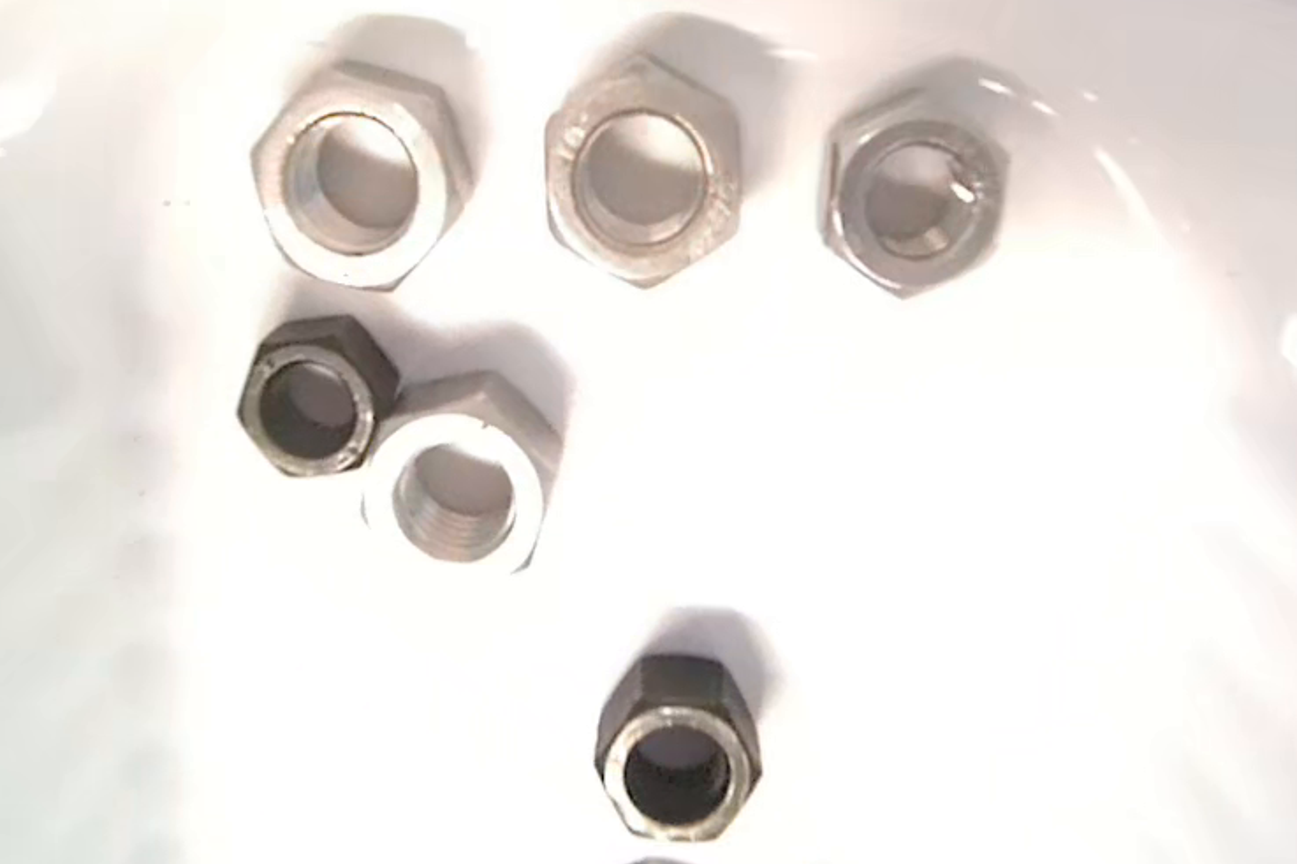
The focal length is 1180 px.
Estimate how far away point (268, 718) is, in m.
0.17
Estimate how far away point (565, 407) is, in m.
0.16
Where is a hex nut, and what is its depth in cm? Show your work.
Location: (366, 129)
Edge pixels: (296, 266), (424, 83)
Apparent size = √((424 − 296)² + (266 − 83)²) = 223 px
True size ≈ 2.6 cm
Distance from the camera = focal length × true size / apparent size = 1180 × 2.6 / 223 = 13.8 cm
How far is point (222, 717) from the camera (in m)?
0.17
